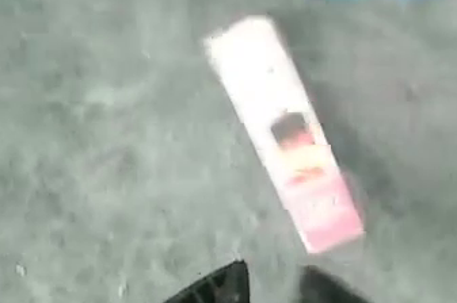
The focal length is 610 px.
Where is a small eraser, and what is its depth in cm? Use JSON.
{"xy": [285, 153], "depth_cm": 15.7}
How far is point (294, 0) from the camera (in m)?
0.156
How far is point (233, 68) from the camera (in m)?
0.153
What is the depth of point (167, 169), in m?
0.169
